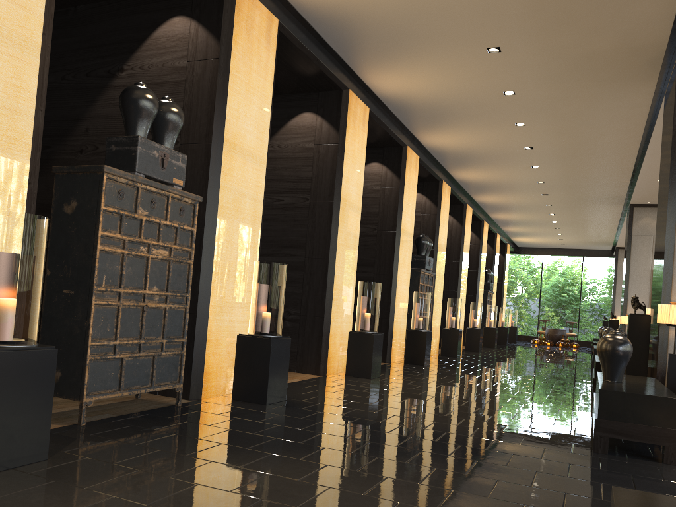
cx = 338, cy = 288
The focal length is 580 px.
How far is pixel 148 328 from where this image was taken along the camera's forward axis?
4895 millimetres

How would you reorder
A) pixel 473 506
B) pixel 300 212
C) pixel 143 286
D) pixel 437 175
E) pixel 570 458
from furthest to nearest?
pixel 437 175
pixel 300 212
pixel 143 286
pixel 570 458
pixel 473 506

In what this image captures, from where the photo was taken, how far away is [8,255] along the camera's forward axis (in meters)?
3.17

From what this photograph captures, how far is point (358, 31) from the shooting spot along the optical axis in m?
7.16

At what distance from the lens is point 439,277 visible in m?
14.2

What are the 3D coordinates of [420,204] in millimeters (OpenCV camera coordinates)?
(1965, -1988, 13973)

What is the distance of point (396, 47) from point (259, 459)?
5.78 meters

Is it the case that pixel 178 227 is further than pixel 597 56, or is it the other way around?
pixel 597 56

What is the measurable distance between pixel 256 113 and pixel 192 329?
243cm

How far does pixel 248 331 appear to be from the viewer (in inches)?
233

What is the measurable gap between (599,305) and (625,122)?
25912 mm

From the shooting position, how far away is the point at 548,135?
418 inches

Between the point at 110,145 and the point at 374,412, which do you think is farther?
the point at 374,412

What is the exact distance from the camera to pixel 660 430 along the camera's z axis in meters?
4.56

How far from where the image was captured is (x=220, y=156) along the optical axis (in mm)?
5760

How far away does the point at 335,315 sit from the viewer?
8.57 meters

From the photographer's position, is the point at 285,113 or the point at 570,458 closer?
the point at 570,458

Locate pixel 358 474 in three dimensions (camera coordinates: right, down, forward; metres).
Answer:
(0.13, 1.15, 3.59)

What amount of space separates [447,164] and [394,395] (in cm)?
769

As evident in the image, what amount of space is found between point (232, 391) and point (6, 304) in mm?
3262

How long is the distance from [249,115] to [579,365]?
450 inches

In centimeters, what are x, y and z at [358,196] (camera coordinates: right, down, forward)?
(31, -142, 908)

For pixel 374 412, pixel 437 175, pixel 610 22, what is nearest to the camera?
pixel 374 412
